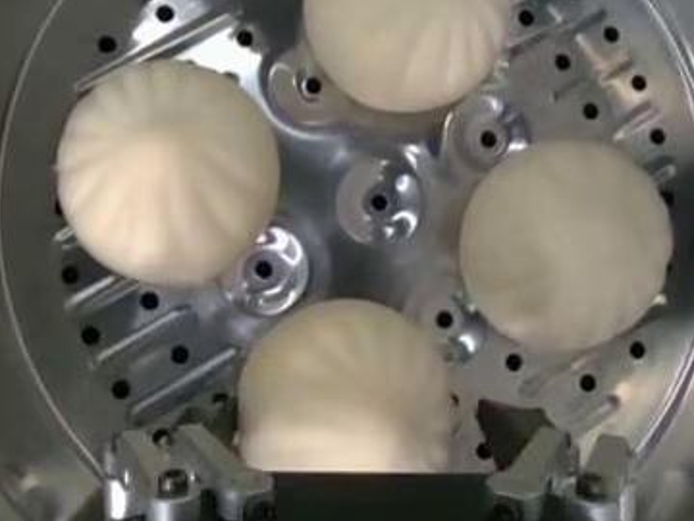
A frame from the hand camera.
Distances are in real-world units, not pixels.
distance from the spot at pixel (340,228) to the spot at pixel (679,74) is roughly 142 millimetres
Of the spot at pixel (523,217) and the spot at pixel (502,506), nearest the camera position is the spot at pixel (502,506).
In camera coordinates, the spot at pixel (679,74) has a depth of 246 millimetres.
In this image, the depth of the spot at pixel (340,228) is roughly 246 millimetres.
A string stretched from the spot at pixel (263,219) to the spot at pixel (523,217) would measure 90 millimetres.
From the spot at pixel (187,153) to the spot at pixel (151,49) it is 61 millimetres.
The distance from the camera to the spot at pixel (151,49) is 241 millimetres.
